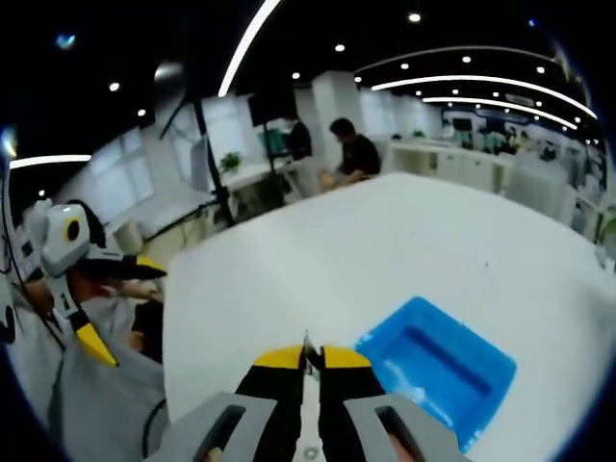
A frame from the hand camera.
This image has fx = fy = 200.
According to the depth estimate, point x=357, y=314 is 29 centimeters from the camera.
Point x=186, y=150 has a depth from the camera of 340 centimeters.
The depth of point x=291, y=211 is 73 centimeters.
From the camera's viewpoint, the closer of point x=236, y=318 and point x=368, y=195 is point x=236, y=318.
